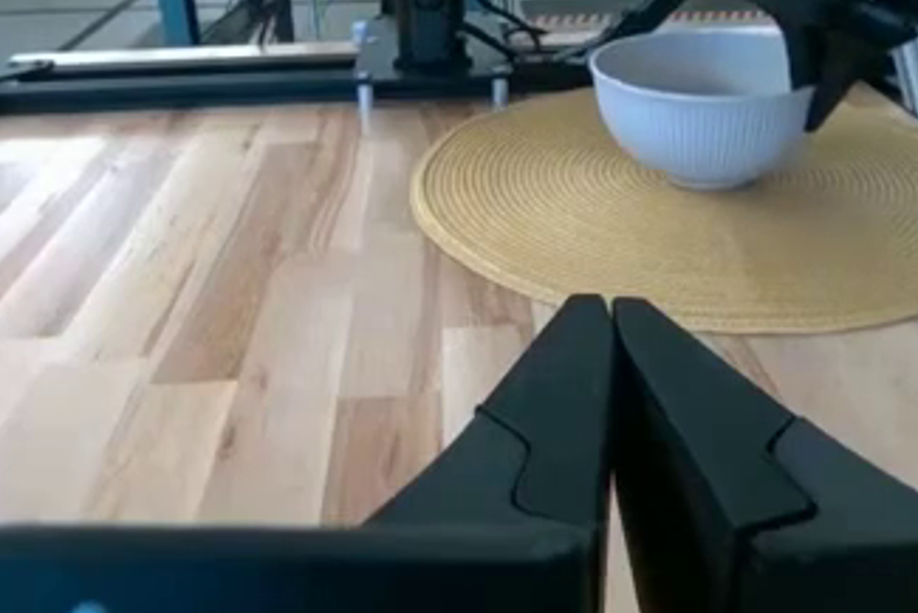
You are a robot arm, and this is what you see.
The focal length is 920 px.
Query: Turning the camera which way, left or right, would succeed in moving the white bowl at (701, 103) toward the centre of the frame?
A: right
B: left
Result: A
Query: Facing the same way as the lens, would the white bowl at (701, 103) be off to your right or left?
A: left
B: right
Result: B
